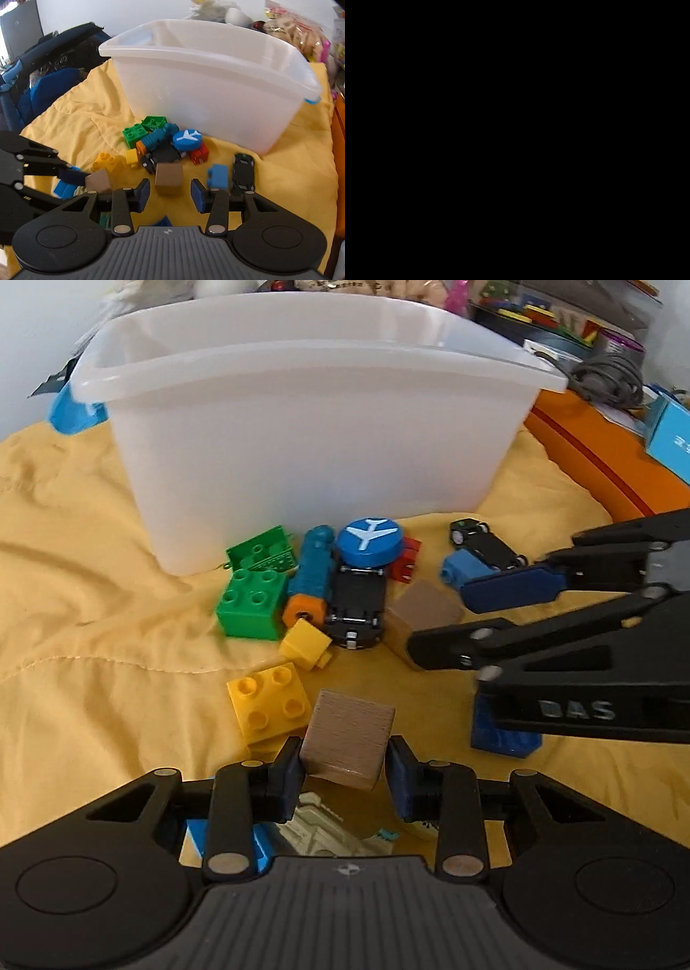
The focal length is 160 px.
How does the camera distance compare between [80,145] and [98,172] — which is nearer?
[98,172]

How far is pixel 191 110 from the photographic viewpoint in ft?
0.671

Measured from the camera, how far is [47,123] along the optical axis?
273mm

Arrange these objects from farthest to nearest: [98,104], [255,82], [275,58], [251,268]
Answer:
[98,104] → [275,58] → [255,82] → [251,268]

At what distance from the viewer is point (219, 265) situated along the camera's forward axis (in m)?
0.037

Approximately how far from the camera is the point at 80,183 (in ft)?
0.527

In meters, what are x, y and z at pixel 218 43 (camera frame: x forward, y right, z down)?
(0.244, 0.088, -0.188)

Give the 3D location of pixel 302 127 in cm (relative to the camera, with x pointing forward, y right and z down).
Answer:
(22.9, 24.8, -3.4)

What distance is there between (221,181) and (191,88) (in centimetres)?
11.1

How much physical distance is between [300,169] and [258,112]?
12.3 centimetres

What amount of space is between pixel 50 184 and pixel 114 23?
1019 mm

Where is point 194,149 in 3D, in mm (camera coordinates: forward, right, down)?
(203, 30, 5)

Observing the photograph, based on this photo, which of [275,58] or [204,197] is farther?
[275,58]

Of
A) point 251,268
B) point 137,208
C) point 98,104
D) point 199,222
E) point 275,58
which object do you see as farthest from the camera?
point 98,104

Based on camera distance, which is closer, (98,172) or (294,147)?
(98,172)

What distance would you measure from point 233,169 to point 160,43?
0.876 ft

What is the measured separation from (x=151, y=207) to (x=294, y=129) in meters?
0.274

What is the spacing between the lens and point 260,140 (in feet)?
0.619

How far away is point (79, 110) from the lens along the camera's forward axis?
285 mm

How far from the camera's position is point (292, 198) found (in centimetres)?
15.7

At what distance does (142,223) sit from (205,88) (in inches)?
6.45

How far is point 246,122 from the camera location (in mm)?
177

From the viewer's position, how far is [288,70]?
7.11 inches
